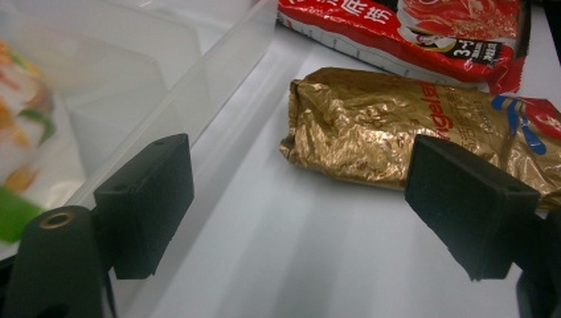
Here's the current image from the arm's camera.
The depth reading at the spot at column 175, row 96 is 123 millimeters.
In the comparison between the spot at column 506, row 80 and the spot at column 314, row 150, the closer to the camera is the spot at column 314, row 150.
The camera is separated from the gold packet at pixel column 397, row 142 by 153 millimeters.
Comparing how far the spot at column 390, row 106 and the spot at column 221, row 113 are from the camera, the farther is the spot at column 221, row 113.
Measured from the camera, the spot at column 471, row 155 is 85 millimeters away.
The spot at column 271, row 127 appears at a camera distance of 188 millimeters.
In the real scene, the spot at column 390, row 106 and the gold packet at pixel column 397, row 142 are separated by 23 millimeters, point to point.
